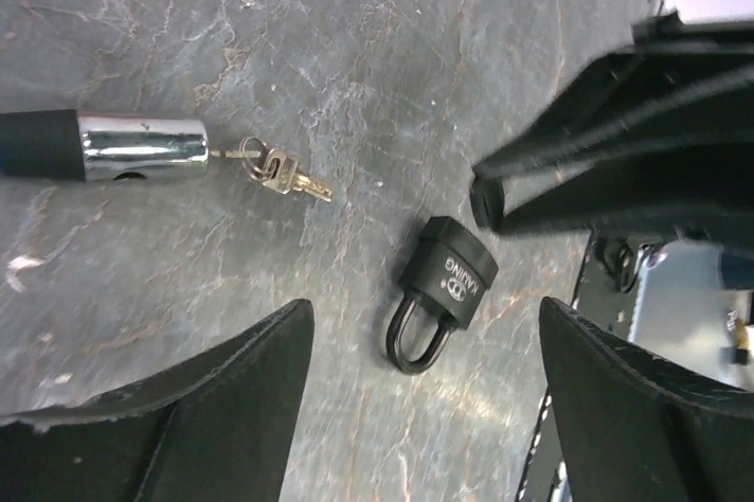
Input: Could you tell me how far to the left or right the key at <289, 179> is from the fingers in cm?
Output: About 6.5 cm to the left.
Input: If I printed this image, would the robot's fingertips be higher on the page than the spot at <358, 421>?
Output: Yes.
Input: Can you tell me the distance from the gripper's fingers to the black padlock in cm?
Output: The black padlock is 11.4 cm away.
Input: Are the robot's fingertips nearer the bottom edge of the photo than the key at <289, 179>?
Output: Yes.
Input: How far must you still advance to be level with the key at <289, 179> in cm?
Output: Approximately 8.6 cm.
